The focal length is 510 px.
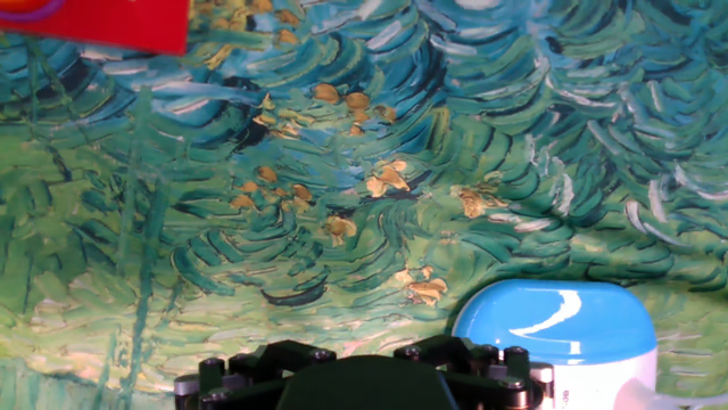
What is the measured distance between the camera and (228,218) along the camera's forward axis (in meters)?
0.327

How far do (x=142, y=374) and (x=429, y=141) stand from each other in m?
0.238

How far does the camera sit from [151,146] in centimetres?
31.6

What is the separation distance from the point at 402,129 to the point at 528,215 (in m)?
0.110

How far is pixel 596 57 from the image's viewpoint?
383 mm

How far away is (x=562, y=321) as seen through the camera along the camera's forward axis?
35.7 centimetres

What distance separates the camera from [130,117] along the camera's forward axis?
313 mm

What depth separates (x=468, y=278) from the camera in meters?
0.363

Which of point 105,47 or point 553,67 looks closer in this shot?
point 105,47

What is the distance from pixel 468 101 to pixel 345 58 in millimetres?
91

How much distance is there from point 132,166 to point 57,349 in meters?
0.117

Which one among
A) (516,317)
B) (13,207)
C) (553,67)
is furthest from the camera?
(553,67)

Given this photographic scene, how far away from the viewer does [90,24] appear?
30.0 centimetres

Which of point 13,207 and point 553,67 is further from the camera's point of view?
point 553,67

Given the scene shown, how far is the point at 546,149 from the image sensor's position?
1.233ft

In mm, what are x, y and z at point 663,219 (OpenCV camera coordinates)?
(229, 5, 400)

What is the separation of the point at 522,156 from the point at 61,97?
11.86 inches

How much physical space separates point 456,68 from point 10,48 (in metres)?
0.276

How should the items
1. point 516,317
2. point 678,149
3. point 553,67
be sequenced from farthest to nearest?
point 678,149, point 553,67, point 516,317

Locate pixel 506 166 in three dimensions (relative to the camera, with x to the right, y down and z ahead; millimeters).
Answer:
(100, -33, 370)

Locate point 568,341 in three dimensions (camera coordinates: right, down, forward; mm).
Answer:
(137, 88, 355)

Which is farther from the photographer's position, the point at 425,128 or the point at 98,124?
the point at 425,128

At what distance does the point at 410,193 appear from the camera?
0.351 m
